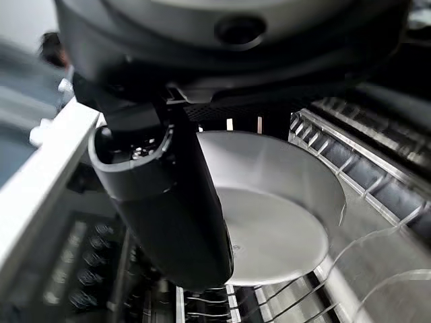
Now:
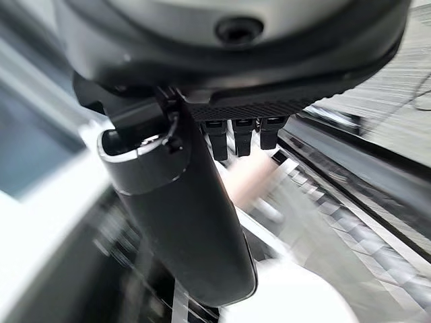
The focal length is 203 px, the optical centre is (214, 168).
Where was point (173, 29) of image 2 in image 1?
on the gripper
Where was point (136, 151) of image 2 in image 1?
moved
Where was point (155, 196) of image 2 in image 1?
on the gripper
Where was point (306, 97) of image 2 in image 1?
on the gripper
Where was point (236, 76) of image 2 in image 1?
on the gripper
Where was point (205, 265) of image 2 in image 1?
on the gripper
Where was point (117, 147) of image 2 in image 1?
on the gripper
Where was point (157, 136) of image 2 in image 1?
moved
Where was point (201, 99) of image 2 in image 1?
on the gripper
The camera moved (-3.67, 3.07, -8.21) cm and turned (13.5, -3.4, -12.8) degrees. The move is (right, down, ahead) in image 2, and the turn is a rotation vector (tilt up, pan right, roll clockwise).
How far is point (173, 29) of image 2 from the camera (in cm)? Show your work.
Match in image 1: it moves with the camera, so can't triangulate
Depth ~ 4.1 cm
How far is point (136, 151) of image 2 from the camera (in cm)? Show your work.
Match in image 1: it moved, so can't triangulate
Depth ~ 5.7 cm
